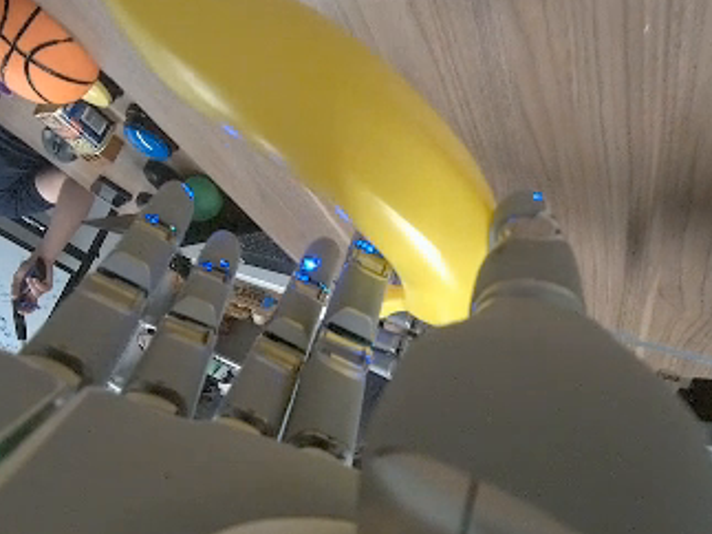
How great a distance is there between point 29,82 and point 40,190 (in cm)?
107.9

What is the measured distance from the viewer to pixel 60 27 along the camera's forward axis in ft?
1.550

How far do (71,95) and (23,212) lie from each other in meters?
1.133

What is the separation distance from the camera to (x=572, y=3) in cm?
25.5

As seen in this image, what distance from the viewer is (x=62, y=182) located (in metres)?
1.359

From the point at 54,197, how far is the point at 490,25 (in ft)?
4.835

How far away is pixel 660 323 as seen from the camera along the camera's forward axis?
501mm

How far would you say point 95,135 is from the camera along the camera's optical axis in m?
0.752

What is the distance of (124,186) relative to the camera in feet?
3.535

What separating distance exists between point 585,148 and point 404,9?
14.5 cm

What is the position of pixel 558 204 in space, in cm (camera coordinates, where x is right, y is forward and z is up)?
(15.9, 40.2, 4.4)

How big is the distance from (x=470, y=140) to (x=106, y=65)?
0.378 meters

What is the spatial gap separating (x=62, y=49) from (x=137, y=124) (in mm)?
204

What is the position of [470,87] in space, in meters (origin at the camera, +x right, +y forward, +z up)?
(0.073, 0.331, 0.106)

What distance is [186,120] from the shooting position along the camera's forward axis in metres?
0.537

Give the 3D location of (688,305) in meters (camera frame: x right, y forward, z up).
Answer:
(0.296, 0.455, -0.034)

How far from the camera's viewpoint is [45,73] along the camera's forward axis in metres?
0.482

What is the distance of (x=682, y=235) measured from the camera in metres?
0.373
